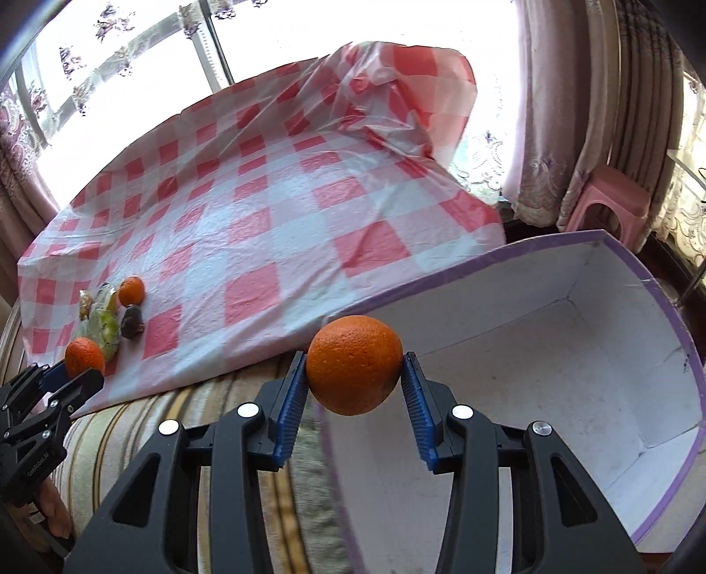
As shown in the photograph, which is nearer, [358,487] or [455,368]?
[358,487]

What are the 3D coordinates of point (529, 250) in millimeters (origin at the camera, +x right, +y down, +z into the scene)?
(152, -37, 200)

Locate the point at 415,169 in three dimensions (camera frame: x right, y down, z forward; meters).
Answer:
(0.074, -0.150, 0.302)

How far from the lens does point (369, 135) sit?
37.3cm

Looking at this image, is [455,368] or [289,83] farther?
[289,83]

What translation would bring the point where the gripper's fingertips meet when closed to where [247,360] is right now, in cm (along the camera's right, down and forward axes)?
(-8.4, 1.6, 6.5)

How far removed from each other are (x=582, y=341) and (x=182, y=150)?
32.77 inches

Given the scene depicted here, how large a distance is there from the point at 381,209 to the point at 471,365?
18.5 centimetres

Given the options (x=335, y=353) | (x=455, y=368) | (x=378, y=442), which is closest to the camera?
(x=335, y=353)

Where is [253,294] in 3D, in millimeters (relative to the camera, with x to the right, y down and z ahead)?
(-90, 1, 228)

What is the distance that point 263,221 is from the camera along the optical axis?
29.7 centimetres

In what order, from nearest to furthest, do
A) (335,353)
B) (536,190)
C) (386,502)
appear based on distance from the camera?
1. (335,353)
2. (386,502)
3. (536,190)

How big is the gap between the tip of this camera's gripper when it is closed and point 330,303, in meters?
0.083

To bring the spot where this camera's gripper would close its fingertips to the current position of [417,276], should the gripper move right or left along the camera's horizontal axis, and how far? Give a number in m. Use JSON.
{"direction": "right", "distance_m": 0.046}

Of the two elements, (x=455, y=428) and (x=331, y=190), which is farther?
(x=331, y=190)

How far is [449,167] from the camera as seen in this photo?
0.369m

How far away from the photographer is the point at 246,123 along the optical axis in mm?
492

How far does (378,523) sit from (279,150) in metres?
0.572

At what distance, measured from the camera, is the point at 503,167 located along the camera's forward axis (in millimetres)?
907

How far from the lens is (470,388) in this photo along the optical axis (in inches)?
9.53

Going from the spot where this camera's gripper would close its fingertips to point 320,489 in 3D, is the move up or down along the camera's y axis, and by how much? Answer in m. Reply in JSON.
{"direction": "down", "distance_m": 0.082}

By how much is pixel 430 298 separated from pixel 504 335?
129 millimetres

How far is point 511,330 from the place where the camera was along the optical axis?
0.268 metres

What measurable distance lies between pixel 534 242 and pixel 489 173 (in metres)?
0.955

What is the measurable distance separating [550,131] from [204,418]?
1.099 meters

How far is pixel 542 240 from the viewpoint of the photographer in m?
0.197

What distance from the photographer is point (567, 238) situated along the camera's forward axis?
0.195 meters
